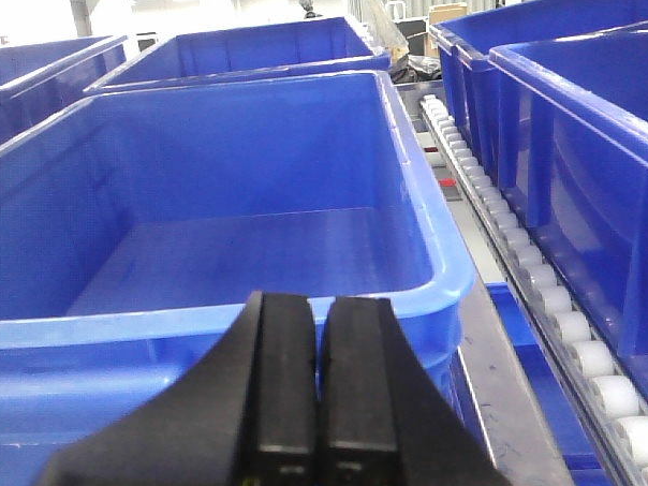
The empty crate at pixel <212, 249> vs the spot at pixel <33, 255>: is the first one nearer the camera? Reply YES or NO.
NO
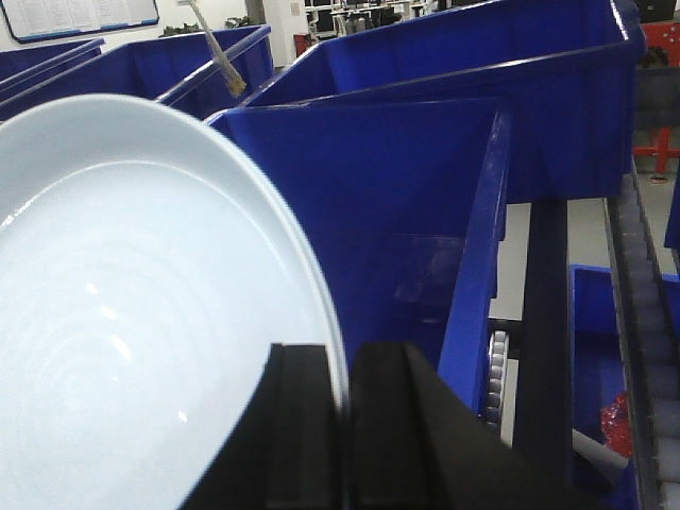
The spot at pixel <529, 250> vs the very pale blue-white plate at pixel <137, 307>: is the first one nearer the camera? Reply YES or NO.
NO
